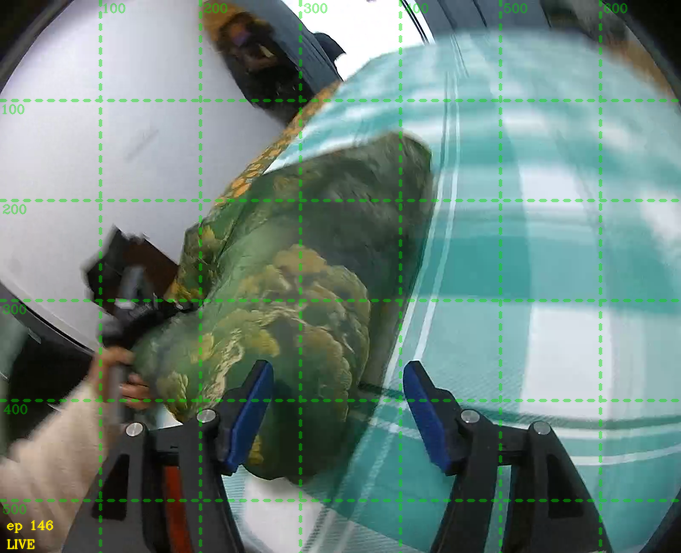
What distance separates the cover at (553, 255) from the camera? 14 centimeters
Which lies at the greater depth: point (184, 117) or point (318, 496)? point (184, 117)
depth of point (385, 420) 15 centimeters
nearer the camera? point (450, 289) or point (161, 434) point (161, 434)
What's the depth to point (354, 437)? 16 centimeters
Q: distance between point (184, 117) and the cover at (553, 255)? 230 centimeters
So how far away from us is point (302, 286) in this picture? 16 centimeters
